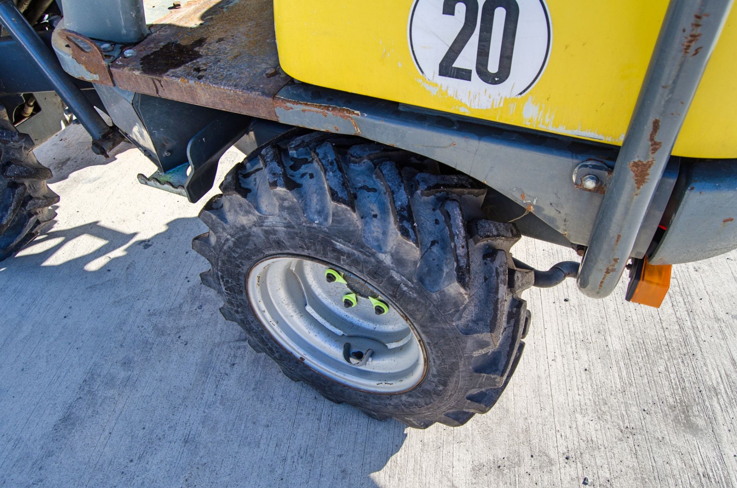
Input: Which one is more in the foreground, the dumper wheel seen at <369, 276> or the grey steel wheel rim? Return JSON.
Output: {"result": "dumper wheel"}
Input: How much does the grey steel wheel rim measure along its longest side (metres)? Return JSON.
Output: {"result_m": 0.50}
